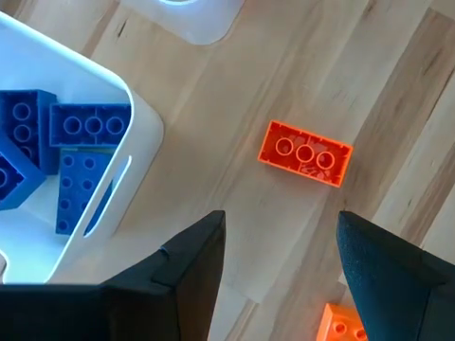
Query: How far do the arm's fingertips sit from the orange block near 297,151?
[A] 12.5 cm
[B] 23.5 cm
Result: A
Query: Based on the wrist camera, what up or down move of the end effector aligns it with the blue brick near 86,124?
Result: 1.2 cm up
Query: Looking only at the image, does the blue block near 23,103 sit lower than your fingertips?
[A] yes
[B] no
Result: B
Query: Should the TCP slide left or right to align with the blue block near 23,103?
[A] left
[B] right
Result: A
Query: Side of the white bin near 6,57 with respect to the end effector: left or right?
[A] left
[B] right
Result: A
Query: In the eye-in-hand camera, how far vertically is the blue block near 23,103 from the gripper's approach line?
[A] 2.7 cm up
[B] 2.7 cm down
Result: A
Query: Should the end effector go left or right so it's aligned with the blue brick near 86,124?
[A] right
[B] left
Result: B
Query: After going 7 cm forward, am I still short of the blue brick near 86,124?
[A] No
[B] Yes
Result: B
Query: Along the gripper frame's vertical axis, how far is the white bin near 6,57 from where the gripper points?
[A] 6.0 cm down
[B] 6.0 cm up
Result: B
